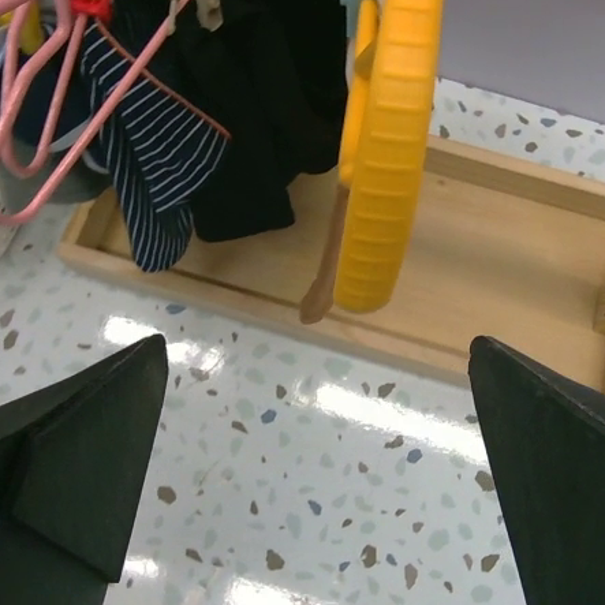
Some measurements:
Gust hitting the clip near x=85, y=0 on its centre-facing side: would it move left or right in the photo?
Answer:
left
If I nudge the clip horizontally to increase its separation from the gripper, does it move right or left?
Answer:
left
